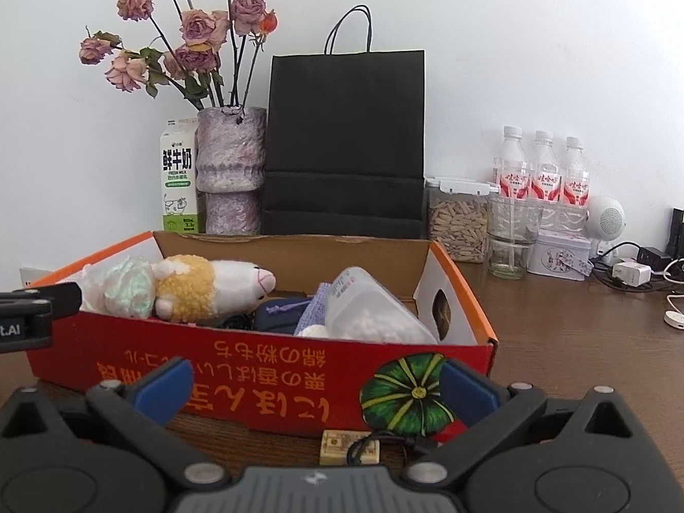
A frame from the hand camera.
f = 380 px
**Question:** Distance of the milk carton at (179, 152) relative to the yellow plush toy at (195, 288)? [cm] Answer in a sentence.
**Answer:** As the crow flies, the yellow plush toy at (195, 288) to the milk carton at (179, 152) is 44.7 cm.

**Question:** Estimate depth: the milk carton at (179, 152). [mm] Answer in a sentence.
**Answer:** In camera coordinates, the milk carton at (179, 152) has a depth of 643 mm.

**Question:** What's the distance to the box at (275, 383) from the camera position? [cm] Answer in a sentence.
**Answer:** Seen from the camera, the box at (275, 383) lies at a depth of 19.5 cm.

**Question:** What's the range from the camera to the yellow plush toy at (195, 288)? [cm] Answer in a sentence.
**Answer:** In camera coordinates, the yellow plush toy at (195, 288) has a depth of 29.6 cm.

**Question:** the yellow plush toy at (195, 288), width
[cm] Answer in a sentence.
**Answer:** The true width of the yellow plush toy at (195, 288) is 4.8 cm.

